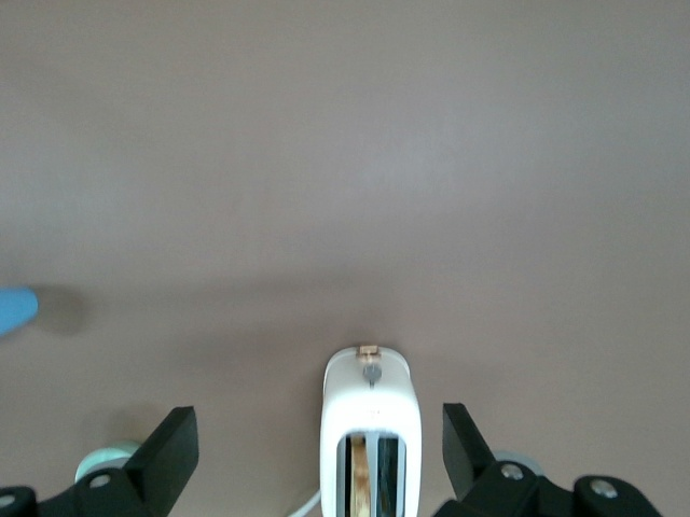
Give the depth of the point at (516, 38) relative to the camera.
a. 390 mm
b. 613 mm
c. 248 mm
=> b
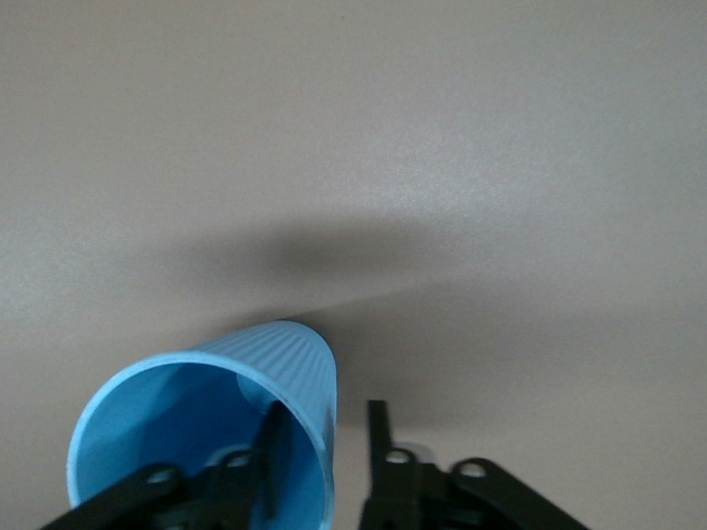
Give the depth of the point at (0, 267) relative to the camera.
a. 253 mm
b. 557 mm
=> a
